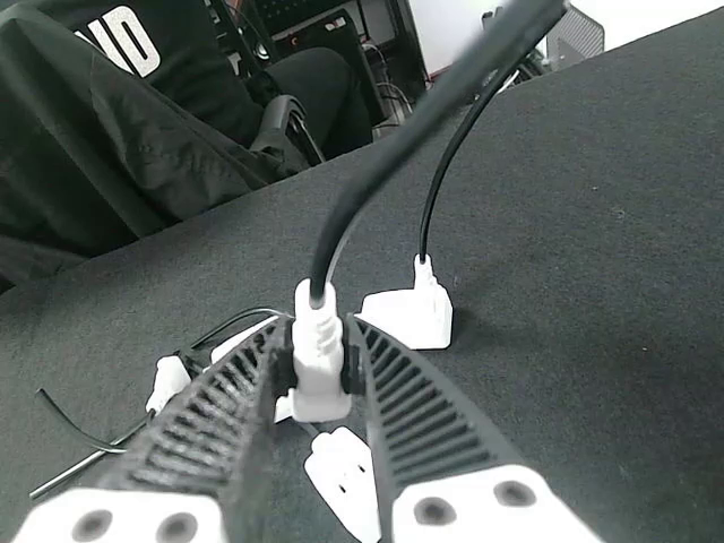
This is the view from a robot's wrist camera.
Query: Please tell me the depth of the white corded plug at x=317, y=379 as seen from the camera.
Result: Approximately 13.1 centimeters.
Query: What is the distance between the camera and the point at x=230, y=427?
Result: Around 9.7 centimeters.
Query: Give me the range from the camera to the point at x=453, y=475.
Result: Its depth is about 8.7 centimeters.
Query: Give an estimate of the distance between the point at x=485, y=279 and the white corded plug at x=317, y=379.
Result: My estimate is 18.5 centimeters.
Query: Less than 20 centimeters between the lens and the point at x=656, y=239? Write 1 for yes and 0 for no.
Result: 0
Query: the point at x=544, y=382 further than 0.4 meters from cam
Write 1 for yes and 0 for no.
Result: 0
